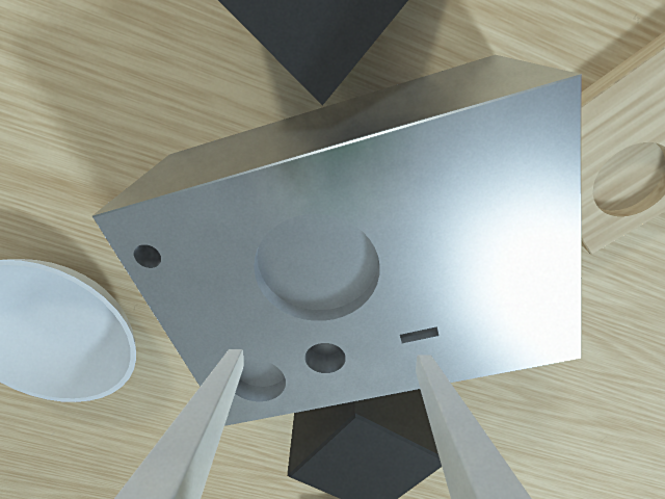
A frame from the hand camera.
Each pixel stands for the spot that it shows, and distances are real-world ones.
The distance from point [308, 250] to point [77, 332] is 180 millimeters.
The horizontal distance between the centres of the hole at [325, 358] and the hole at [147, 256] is 76 millimeters.
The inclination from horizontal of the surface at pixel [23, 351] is 45°.
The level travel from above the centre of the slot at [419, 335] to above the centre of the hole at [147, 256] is 102 millimeters.
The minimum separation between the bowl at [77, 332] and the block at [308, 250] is 51 millimeters.
